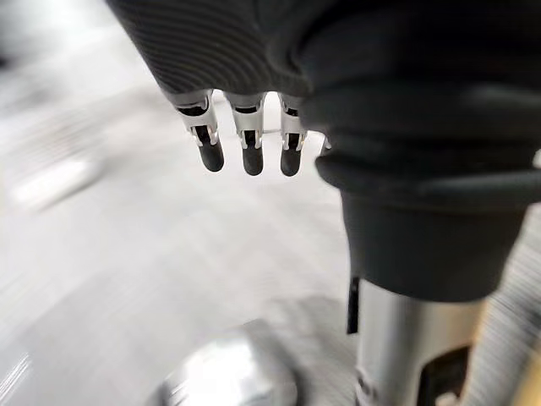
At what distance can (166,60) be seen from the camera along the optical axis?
74 millimetres

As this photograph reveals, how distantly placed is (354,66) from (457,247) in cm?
4.0

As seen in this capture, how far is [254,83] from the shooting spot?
0.084m

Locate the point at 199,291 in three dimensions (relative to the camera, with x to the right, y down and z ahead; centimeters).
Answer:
(-17.7, 18.1, 58.1)

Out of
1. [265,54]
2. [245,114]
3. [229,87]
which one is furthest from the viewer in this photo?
[245,114]

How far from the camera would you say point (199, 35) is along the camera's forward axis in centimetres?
6.4

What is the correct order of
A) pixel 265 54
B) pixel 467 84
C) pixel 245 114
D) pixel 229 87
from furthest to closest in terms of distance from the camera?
1. pixel 245 114
2. pixel 229 87
3. pixel 265 54
4. pixel 467 84

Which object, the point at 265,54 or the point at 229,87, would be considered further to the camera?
the point at 229,87

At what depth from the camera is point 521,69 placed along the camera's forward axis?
0.041 m

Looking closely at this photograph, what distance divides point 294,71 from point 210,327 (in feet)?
1.873

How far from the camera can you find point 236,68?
76 millimetres

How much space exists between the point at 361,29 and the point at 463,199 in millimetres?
35

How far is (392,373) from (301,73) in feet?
0.250

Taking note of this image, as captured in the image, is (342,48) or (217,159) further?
(217,159)

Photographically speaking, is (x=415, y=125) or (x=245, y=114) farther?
(x=245, y=114)

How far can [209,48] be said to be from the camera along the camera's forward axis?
0.068m

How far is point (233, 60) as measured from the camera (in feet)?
0.237

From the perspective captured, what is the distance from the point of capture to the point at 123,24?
66 millimetres

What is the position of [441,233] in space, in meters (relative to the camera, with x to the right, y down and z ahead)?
(0.032, 0.004, 0.049)

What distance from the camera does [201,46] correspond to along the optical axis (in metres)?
0.068

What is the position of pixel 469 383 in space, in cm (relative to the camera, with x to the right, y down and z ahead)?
(34.5, 30.7, 45.6)

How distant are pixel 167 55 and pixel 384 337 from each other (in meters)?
0.093

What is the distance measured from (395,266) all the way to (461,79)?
0.121 feet
